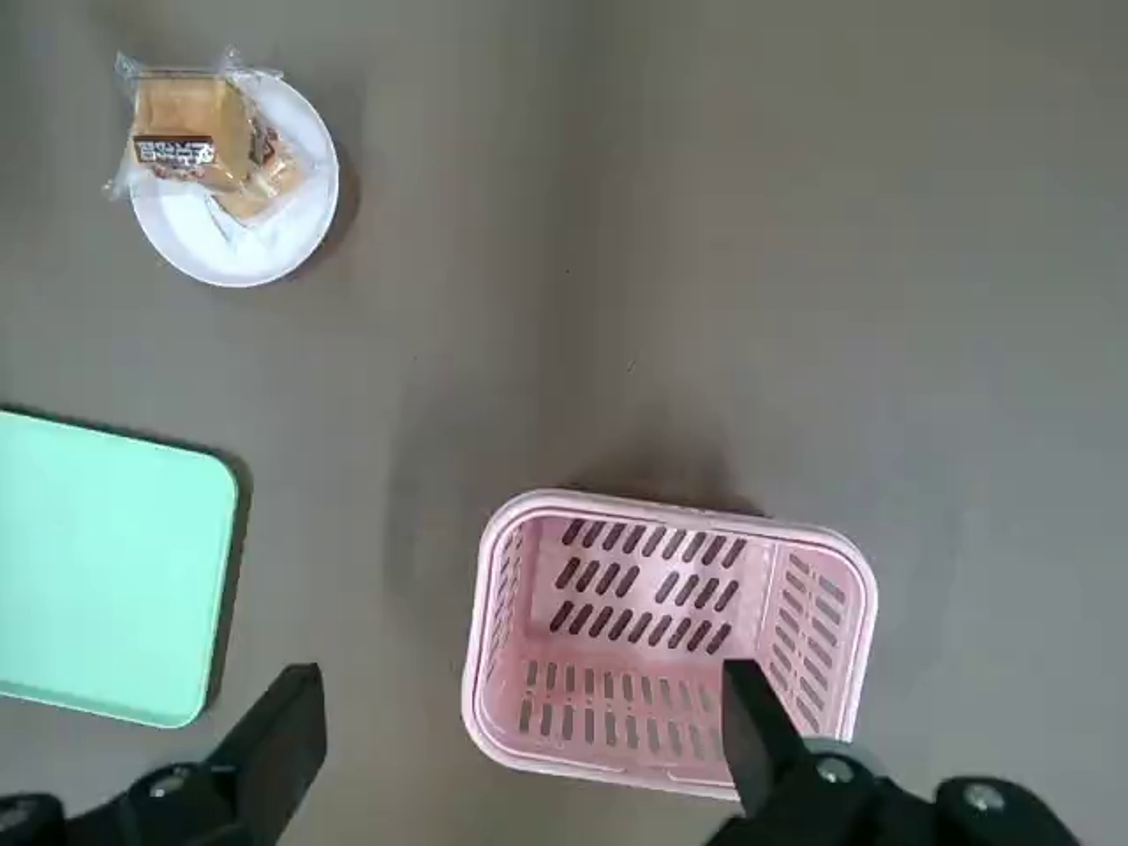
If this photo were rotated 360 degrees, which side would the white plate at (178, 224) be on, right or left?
Left
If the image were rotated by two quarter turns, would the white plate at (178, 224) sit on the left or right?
Right
